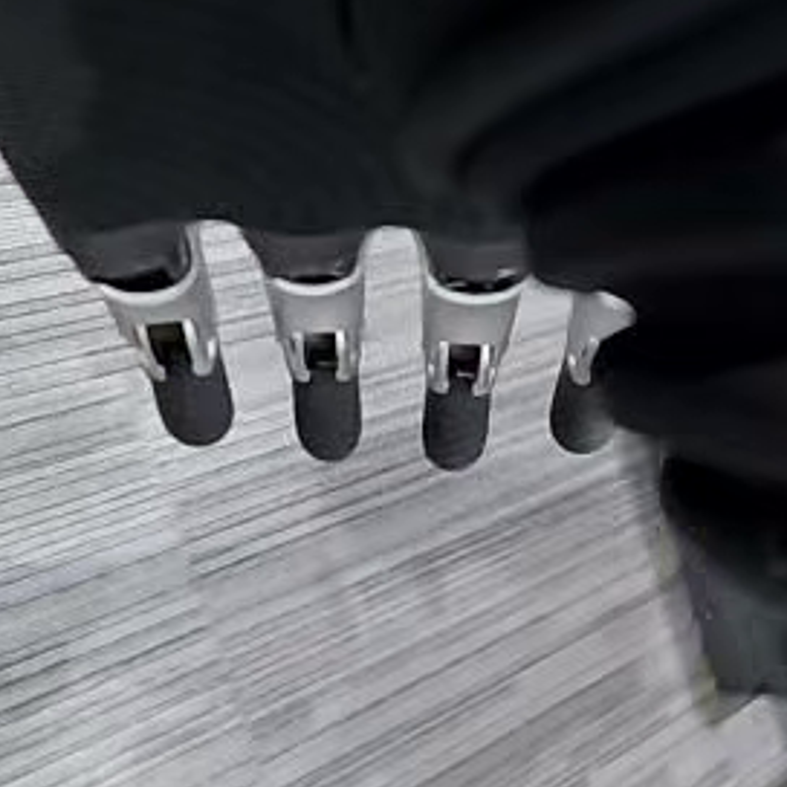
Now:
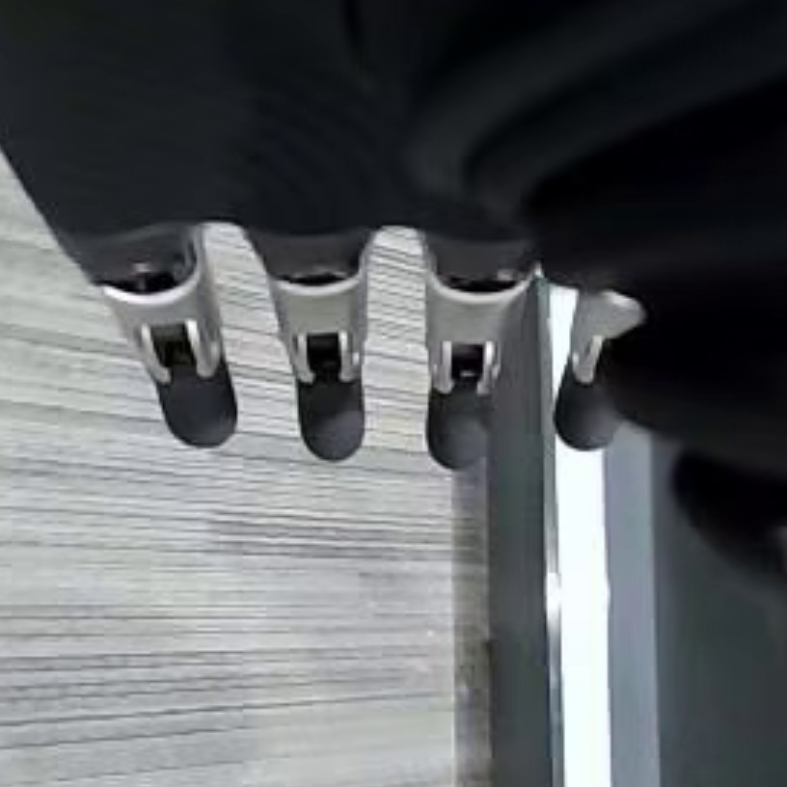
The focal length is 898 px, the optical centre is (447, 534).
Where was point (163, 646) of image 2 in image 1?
hidden
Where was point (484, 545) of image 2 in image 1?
hidden
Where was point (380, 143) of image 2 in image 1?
on the gripper
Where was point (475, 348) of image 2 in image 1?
on the gripper
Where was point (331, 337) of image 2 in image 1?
on the gripper
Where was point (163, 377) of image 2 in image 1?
on the gripper
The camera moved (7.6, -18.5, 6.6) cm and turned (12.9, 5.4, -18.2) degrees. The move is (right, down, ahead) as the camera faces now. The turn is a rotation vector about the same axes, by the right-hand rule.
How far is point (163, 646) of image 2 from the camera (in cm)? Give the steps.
Match in image 1: hidden, so can't triangulate
Depth by eye ≈ 62.4 cm
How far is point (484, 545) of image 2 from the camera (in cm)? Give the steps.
Match in image 1: hidden, so can't triangulate
Depth by eye ≈ 79.9 cm
